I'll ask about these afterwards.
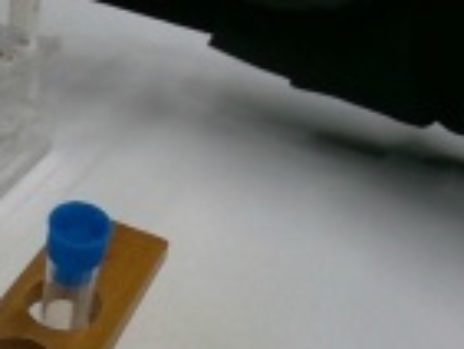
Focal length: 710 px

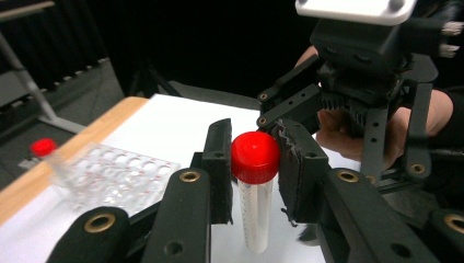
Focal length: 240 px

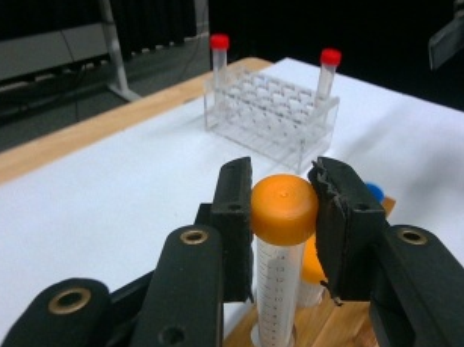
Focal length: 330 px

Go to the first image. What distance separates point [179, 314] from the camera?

33.5cm.

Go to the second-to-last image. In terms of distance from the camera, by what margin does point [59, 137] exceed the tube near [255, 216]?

135.5cm.

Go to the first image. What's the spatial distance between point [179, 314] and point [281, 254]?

7.9cm.

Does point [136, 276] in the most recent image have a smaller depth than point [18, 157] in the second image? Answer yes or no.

Yes.

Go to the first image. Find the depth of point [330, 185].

46.4cm.

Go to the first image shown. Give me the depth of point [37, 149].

41.8cm.

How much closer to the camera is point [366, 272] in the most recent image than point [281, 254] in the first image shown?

31.7cm.

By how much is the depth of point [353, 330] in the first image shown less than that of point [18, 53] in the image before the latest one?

139.1cm.

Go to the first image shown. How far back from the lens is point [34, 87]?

38.6cm.

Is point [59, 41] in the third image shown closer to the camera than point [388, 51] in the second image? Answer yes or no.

No.

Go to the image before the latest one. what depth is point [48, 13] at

187.1cm.

